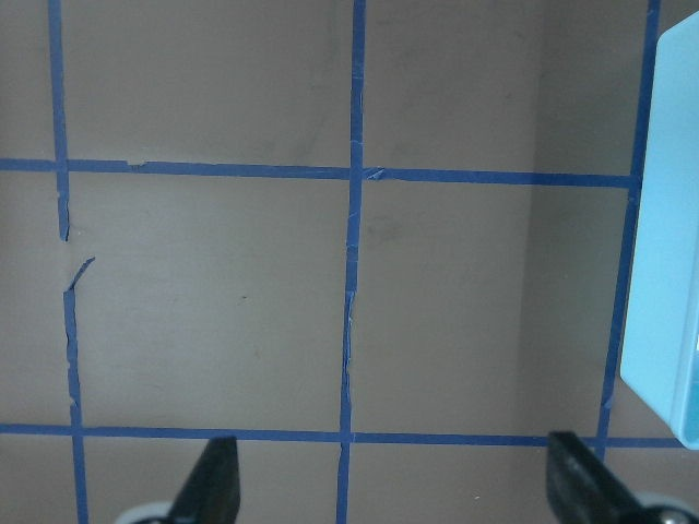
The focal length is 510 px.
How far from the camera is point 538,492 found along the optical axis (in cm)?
48.2

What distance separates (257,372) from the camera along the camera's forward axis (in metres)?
0.458

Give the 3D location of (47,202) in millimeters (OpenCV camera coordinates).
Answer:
(-258, -51, 430)

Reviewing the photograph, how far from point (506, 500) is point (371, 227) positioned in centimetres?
29.2

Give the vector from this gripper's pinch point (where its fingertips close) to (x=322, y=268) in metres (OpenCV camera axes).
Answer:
(-0.037, -0.052, 0.281)

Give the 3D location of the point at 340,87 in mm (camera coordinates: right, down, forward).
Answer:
(-9, -142, 415)

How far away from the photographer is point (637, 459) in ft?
1.563

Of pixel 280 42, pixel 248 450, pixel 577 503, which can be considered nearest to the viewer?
pixel 577 503

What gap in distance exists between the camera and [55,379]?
1.502 feet

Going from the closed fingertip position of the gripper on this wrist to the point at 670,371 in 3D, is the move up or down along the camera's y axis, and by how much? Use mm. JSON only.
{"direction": "down", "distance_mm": 24}

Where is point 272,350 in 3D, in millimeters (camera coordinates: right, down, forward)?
(-71, 80, 454)

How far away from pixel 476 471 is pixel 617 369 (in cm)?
15.9

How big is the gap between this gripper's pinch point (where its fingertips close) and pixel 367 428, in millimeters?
323

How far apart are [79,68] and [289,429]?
1.172 ft

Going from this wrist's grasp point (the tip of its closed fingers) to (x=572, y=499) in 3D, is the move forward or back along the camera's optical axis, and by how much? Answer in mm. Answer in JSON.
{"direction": "back", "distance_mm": 33}

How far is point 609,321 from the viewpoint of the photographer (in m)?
0.452

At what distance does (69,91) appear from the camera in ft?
1.357

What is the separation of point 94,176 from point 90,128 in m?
0.039

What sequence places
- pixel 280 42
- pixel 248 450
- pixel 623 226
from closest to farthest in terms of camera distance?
pixel 280 42 < pixel 623 226 < pixel 248 450

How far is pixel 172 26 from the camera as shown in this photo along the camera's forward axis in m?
0.405

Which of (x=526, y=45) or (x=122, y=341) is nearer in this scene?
(x=526, y=45)

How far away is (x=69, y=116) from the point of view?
417 mm

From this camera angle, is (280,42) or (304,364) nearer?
(280,42)

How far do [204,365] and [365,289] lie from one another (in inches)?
6.28

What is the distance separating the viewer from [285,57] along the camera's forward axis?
0.410 metres

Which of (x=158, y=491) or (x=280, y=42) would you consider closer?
(x=280, y=42)

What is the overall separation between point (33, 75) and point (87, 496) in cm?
38.0
